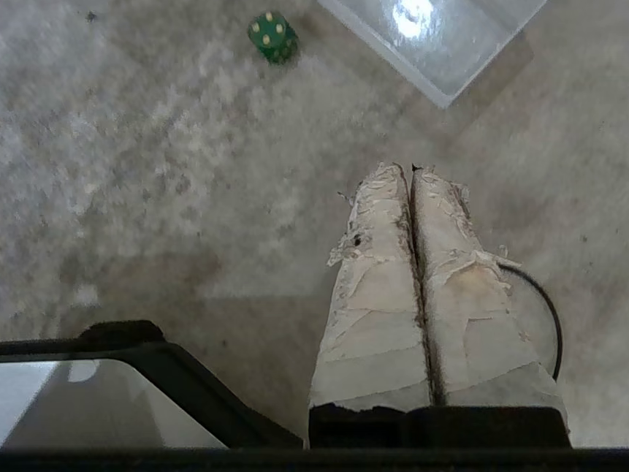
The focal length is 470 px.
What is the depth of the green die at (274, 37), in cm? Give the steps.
True span ≈ 6.3 cm
Opposite edges: (258, 17), (290, 57)
Span in the image = √((290 − 258)² + (57 − 17)²) = 51 px
Depth = focal length × true span ÷ span in the image = 470 × 6.3 ÷ 51 = 58.1 cm
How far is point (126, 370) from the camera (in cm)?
36.5
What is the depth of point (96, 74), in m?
0.657
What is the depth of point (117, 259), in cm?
63.0
